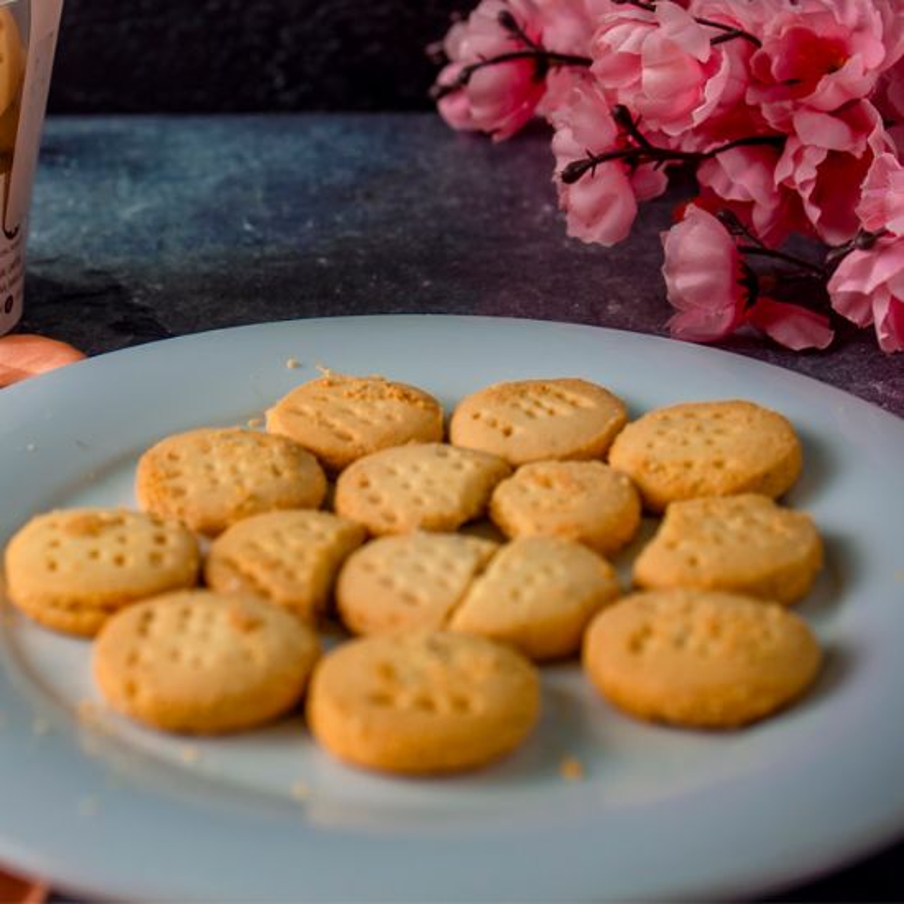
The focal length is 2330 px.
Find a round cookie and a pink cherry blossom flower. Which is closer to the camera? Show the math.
Round cookie: at (699, 658), depth ≈ 50.1 cm
Pink cherry blossom flower: at (604, 181), depth ≈ 69.2 cm
Depths: 50.1 < 69.2
Closer to the camera: round cookie
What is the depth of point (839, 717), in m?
0.501
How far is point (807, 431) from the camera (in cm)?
61.4
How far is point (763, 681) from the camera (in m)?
0.500
